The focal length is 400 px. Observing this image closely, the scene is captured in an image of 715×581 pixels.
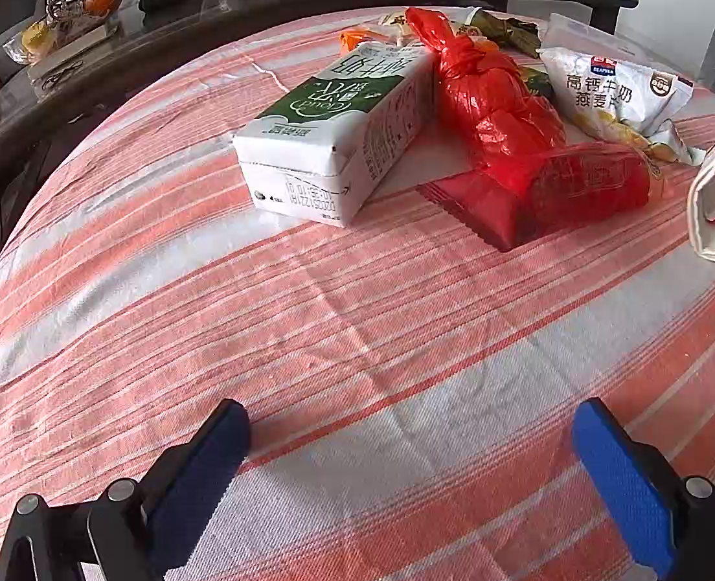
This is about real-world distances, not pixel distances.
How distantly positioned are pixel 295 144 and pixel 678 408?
0.161 meters

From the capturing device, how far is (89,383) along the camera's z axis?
0.127 m

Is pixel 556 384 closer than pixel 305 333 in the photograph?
Yes

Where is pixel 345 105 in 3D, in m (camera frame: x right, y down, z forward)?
(-0.006, -0.072, 0.144)

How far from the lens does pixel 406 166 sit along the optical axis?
18.1 centimetres

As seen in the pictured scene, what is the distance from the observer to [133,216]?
0.183 metres

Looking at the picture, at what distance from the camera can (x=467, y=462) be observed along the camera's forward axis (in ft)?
0.328

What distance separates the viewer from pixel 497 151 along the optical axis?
0.492ft

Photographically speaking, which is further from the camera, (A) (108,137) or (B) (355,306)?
(A) (108,137)

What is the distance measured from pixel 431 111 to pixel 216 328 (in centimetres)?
15.4

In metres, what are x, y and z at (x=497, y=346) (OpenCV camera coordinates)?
(0.045, 0.018, 0.120)

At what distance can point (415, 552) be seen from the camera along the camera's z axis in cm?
8.7

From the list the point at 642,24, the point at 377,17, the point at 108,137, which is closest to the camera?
the point at 108,137

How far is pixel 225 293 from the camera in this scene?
0.146m

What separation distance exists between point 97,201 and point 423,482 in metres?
0.227

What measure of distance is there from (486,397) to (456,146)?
132 millimetres

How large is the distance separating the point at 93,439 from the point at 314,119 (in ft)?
0.471

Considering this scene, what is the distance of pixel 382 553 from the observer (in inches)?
3.45

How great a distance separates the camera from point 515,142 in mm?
147

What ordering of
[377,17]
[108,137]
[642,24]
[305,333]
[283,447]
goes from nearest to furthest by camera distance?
1. [283,447]
2. [305,333]
3. [108,137]
4. [377,17]
5. [642,24]

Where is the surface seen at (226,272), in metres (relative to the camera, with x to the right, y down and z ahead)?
(-0.052, -0.007, 0.152)

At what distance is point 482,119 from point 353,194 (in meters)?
0.067

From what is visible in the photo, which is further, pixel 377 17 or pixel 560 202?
pixel 377 17
